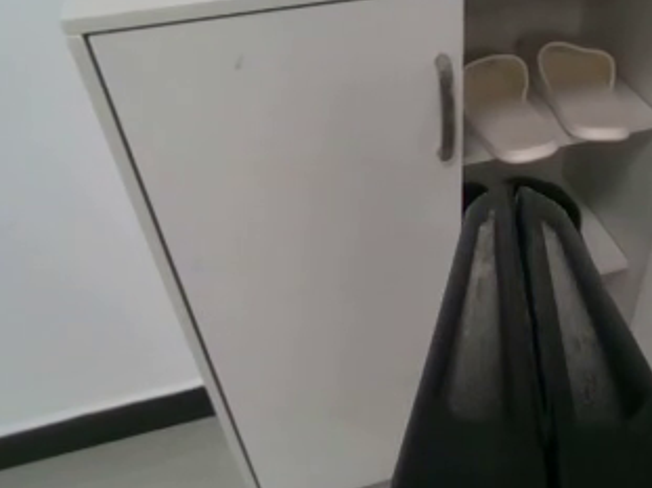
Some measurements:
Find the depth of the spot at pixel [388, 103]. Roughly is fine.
The camera is 0.47 m from the spot at pixel [388, 103].
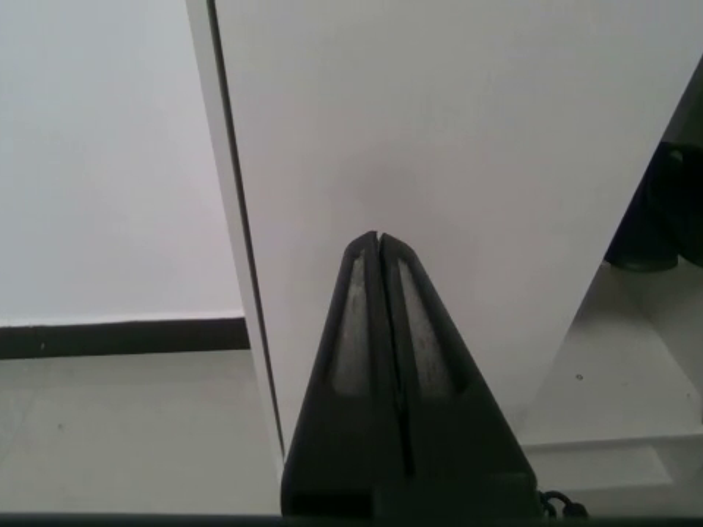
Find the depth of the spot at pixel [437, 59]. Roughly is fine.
The camera is 0.21 m from the spot at pixel [437, 59].
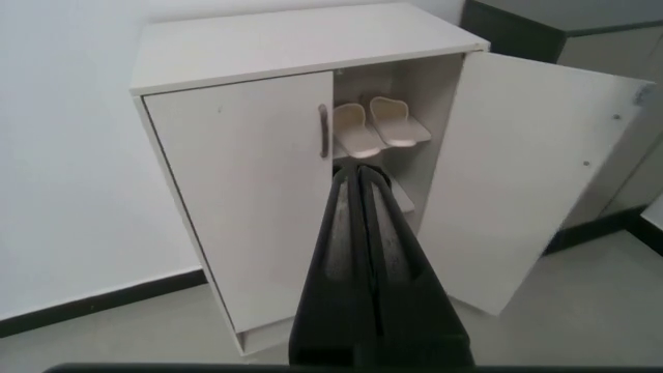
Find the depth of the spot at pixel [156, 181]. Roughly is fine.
The camera is 0.74 m from the spot at pixel [156, 181].
